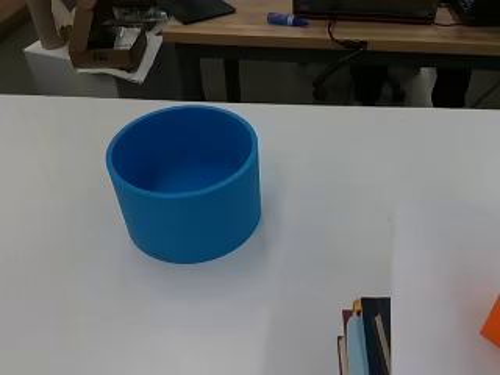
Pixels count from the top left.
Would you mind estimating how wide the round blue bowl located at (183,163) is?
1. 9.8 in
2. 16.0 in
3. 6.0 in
3.

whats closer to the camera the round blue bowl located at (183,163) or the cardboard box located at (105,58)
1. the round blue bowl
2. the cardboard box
1.

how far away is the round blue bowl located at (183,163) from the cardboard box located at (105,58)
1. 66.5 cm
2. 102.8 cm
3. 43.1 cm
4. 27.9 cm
2.

